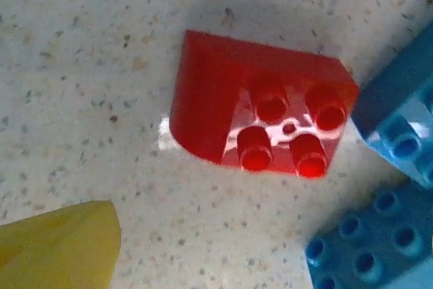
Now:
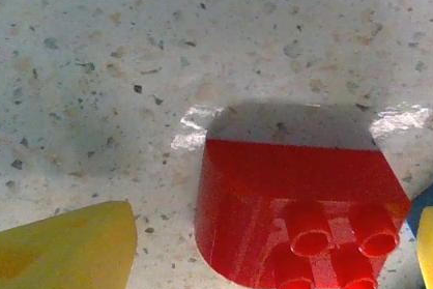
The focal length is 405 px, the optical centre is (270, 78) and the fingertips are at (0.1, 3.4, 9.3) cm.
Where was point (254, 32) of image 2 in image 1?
out of view
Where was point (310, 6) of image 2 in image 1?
out of view
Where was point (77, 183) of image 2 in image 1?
[47, 64]
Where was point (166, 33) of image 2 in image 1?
out of view
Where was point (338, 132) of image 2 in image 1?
[281, 19]
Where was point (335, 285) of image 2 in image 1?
[291, 165]
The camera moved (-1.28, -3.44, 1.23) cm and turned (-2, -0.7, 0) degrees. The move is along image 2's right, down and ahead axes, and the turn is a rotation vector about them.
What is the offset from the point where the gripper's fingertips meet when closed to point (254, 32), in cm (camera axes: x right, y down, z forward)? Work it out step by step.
Same point in image 1: out of view, so can't triangulate
Estimated depth ≈ 8.8 cm
Right of the camera = (x − centre x) × depth / focal length = (254 − 270) × 8.8 / 405 = -0.3 cm
Down from the camera = (y − centre y) × depth / focal length = (32 − 78) × 8.8 / 405 = -1.0 cm
From the fingertips = (right, down, depth) − fingertips = (-0.3, -1.0, 8.8) − (0.1, 3.4, 9.3) = (-0.4, -4.4, -0.5) cm
Would the fingertips close on that exact spot? no
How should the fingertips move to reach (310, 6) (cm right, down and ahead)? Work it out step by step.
Same point in image 1: out of view, so can't triangulate
Estimated depth ≈ 8.7 cm
Right of the camera = (x − centre x) × depth / focal length = (310 − 270) × 8.7 / 405 = 0.9 cm
Down from the camera = (y − centre y) × depth / focal length = (6 − 78) × 8.7 / 405 = -1.5 cm
From the fingertips = (right, down, depth) − fingertips = (0.9, -1.5, 8.7) − (0.1, 3.4, 9.3) = (0.8, -4.9, -0.6) cm
Would the fingertips close on that exact spot? no
